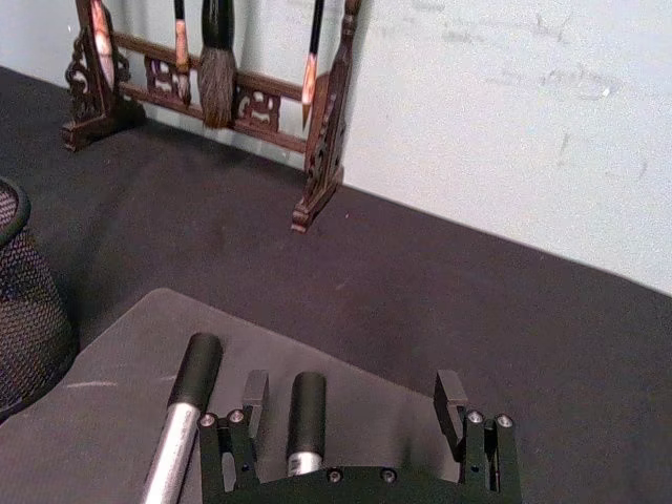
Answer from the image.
What distance is the point at (441, 282) from the camera at (cm)? No need to be exact. About 34 centimetres
How far is the black desk at (442, 282) from me, looking through this camera (cm)? No need to be exact. About 34 centimetres
When you look at this photo, can you tell me which of the two, the point at (425, 240) or the grey mat at (116, 357), is positioned farther away from the camera that took it? The point at (425, 240)
What depth would a depth sensor at the camera report for the point at (629, 443) (cm)? No need to be exact. About 25 centimetres
Need to know the nearer one: the point at (423, 201) or the point at (408, 429). The point at (408, 429)
What's the camera's distance to the point at (419, 239) (cm)? No need to be exact. About 38 centimetres
what depth is the point at (511, 272) at
(Unit: cm) No need to be exact. About 36 centimetres
